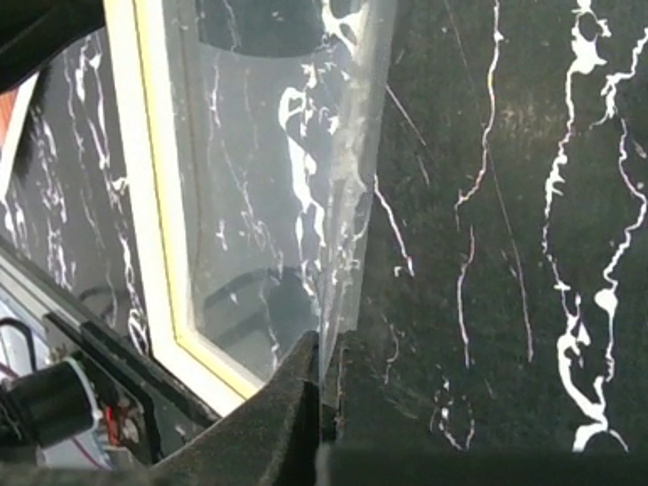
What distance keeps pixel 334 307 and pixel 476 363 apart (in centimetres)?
7.7

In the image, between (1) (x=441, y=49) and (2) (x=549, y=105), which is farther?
(1) (x=441, y=49)

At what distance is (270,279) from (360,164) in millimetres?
96

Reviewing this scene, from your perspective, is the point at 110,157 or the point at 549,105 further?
the point at 110,157

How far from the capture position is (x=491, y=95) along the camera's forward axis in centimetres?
21.8

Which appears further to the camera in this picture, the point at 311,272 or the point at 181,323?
the point at 181,323

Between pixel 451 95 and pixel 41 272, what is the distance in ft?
1.757

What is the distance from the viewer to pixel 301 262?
324 millimetres

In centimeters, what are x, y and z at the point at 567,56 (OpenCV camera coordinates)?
(6.6, -5.0, 19.4)

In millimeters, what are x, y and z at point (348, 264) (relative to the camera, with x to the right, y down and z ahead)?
(10, 9, 297)

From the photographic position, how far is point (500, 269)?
0.768 feet

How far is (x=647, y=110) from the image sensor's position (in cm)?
18.0

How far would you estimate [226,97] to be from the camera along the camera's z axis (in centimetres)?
33.1

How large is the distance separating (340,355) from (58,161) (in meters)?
0.457

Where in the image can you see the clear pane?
[282,70]

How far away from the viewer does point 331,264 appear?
1.004ft

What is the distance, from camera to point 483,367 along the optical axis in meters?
0.254

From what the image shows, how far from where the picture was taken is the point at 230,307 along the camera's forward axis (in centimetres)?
39.1
